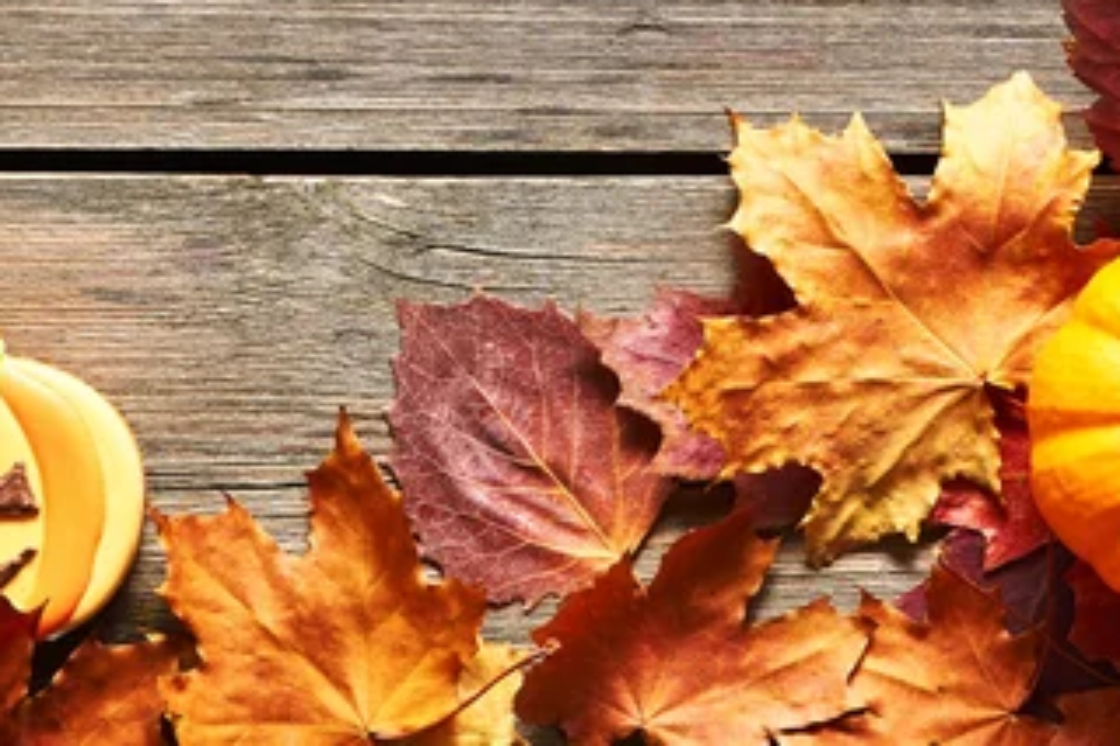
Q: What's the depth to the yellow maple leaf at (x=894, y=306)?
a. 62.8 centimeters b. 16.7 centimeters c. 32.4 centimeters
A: a
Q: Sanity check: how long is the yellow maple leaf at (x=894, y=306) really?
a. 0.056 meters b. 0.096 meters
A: b
